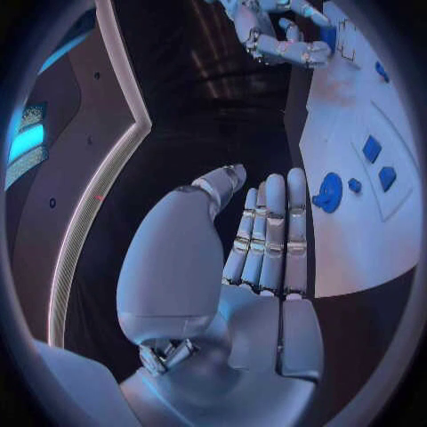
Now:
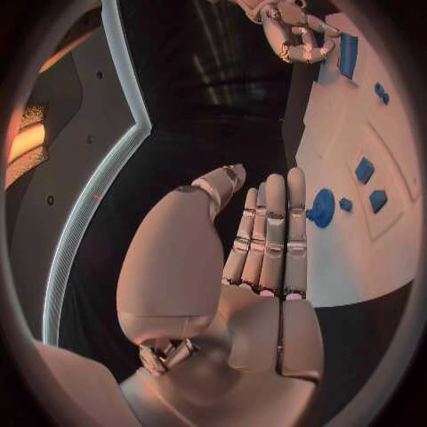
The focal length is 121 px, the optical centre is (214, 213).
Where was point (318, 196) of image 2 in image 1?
[325, 180]
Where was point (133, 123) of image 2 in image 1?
[133, 121]
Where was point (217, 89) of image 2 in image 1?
[216, 83]
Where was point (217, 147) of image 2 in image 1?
[218, 140]
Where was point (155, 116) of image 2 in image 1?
[154, 114]
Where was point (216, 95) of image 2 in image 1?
[215, 89]
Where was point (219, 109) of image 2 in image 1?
[218, 103]
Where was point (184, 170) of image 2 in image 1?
[186, 165]
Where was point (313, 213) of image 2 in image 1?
[320, 198]
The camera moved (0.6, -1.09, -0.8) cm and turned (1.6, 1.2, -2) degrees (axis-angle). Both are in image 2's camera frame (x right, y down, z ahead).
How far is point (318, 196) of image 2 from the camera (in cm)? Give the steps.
In image 1: (325, 180)
Lens distortion: too large to triangulate
Depth ≈ 17.9 cm
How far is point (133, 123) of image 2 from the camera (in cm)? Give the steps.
In image 1: (133, 121)
Lens distortion: too large to triangulate
Depth ≈ 113.5 cm
